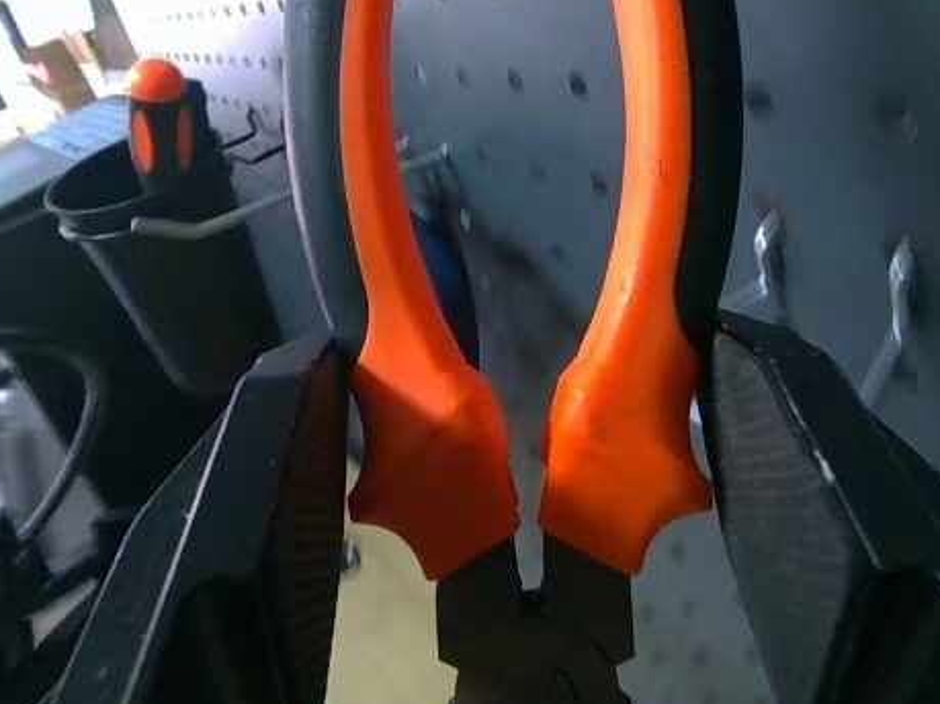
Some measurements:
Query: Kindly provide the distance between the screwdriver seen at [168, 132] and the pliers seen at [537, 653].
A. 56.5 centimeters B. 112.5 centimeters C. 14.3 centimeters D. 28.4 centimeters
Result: D
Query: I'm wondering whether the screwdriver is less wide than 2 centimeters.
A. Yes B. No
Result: B
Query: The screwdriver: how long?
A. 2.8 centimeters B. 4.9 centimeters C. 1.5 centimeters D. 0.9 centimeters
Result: B
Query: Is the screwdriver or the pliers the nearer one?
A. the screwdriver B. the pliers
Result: B
